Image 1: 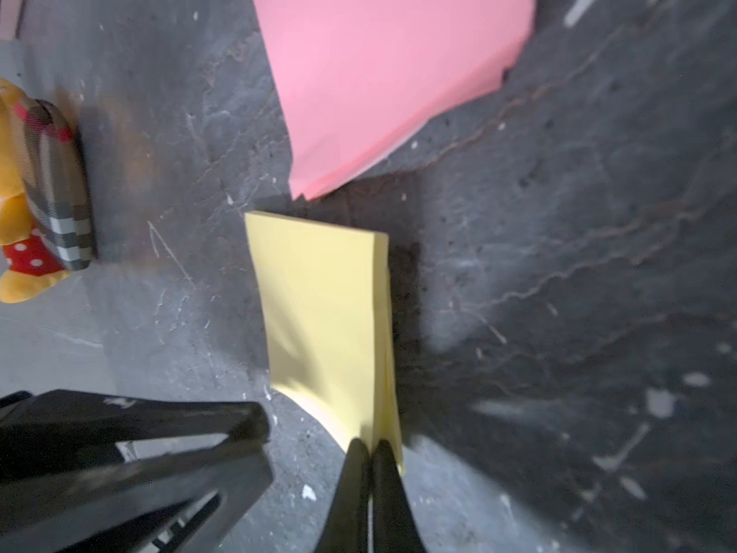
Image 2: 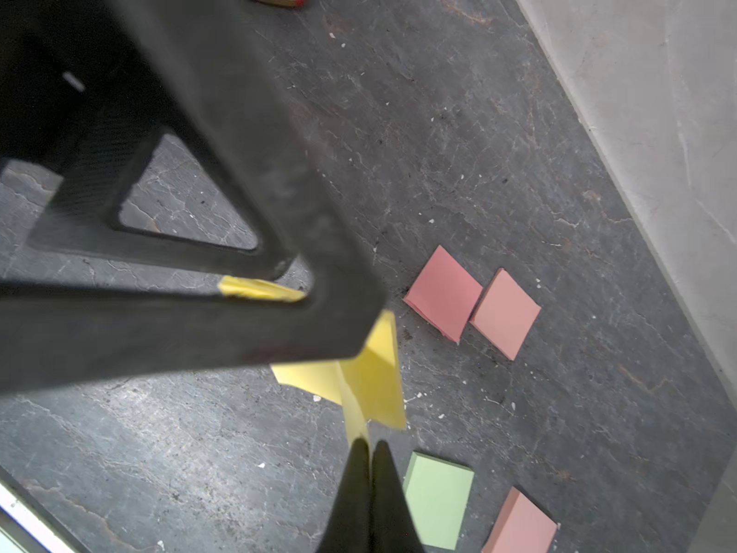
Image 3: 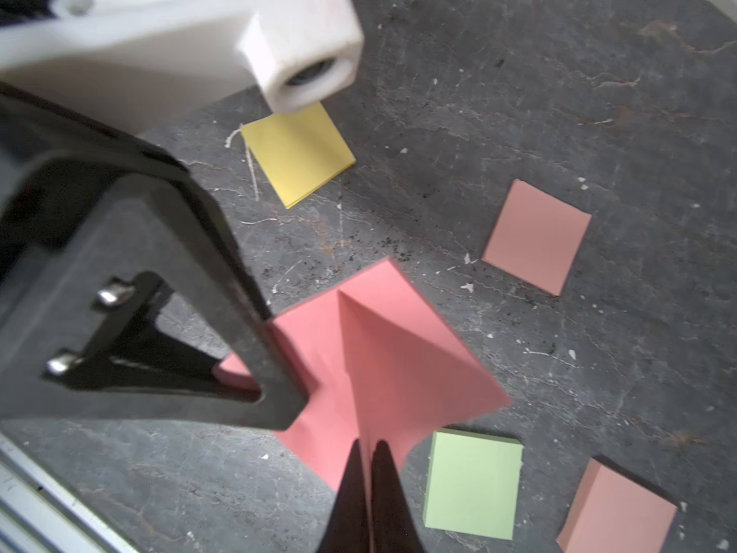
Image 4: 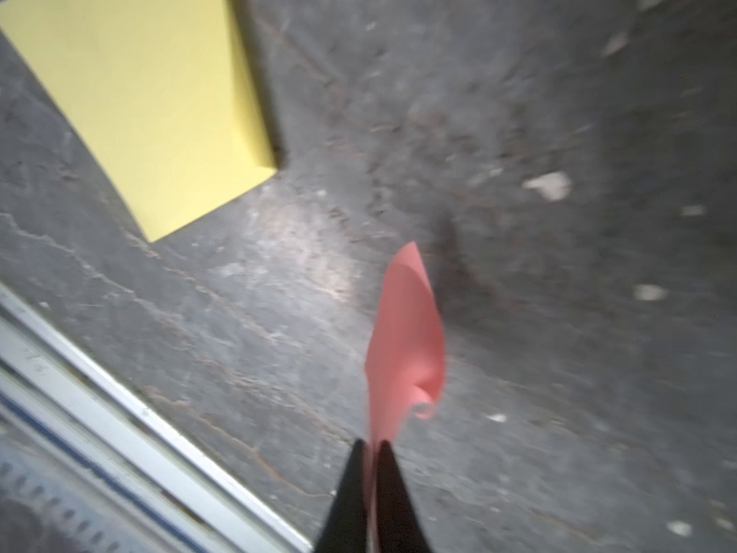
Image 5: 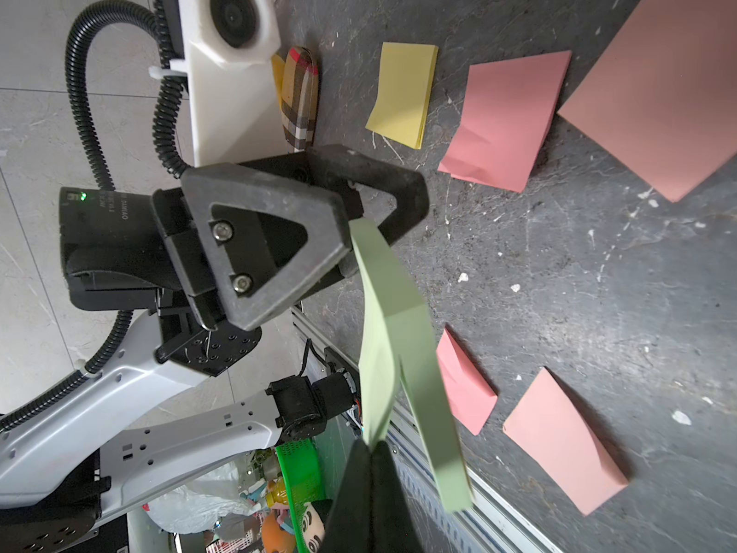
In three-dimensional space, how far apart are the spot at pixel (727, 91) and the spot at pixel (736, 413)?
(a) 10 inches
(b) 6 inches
(b) 6 inches
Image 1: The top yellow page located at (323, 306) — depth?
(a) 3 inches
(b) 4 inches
(b) 4 inches
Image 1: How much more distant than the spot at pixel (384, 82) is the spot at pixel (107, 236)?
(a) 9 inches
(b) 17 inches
(a) 9 inches
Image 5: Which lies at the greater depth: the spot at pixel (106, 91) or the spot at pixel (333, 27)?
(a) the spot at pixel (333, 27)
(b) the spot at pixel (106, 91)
(b) the spot at pixel (106, 91)
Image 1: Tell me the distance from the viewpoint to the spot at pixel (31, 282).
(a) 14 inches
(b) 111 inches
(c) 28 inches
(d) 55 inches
(a) 14 inches
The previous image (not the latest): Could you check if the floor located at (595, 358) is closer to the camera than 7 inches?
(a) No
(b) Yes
(b) Yes
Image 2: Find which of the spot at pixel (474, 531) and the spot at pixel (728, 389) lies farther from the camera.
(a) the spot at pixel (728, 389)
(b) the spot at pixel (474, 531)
(a) the spot at pixel (728, 389)
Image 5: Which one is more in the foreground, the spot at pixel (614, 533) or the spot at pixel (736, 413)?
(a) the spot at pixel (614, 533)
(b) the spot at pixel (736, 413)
(b) the spot at pixel (736, 413)
